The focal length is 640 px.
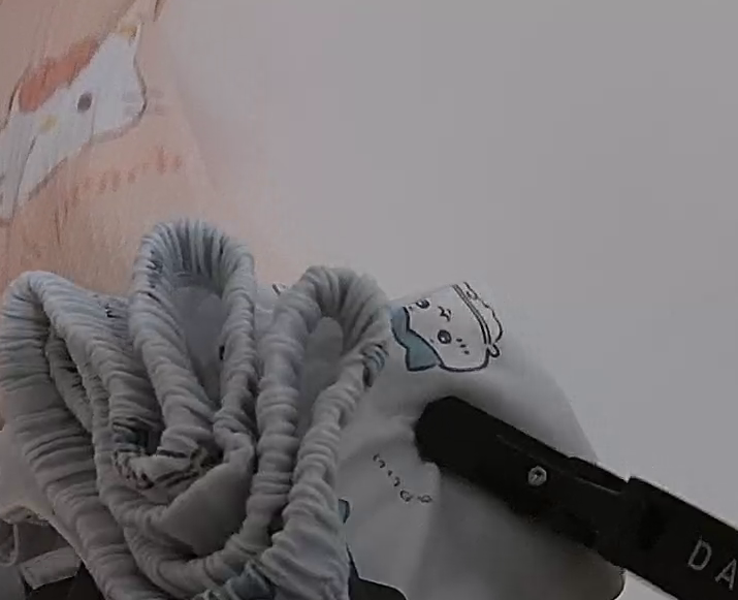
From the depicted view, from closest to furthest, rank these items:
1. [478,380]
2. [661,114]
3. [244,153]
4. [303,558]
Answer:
[303,558] < [478,380] < [661,114] < [244,153]

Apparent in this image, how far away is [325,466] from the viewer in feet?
0.313

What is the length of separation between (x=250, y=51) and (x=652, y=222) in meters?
0.318

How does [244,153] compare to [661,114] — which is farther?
[244,153]

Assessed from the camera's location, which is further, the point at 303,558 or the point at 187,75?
the point at 187,75

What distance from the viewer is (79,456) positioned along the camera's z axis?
101 millimetres

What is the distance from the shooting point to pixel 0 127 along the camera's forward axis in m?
0.410

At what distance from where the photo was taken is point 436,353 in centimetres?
16.9

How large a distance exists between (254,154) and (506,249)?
202 millimetres

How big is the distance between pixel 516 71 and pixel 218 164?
238mm

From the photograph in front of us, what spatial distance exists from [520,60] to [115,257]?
0.954ft

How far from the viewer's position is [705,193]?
1.124ft

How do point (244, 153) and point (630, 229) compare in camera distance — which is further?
point (244, 153)

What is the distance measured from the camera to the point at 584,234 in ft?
1.235

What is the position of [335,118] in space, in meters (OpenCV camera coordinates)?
(-0.020, -0.130, 0.443)

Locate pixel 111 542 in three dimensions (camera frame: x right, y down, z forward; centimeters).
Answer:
(-4.1, 3.9, 9.1)

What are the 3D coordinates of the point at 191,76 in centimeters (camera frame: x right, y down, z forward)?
(-13.8, -18.7, 48.9)

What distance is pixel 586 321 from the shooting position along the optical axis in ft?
1.231

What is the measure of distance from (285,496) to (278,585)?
1.4cm

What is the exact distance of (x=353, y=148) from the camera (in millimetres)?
439

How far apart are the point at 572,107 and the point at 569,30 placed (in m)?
0.052

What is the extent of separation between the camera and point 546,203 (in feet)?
1.265

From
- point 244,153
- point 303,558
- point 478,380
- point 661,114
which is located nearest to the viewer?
point 303,558
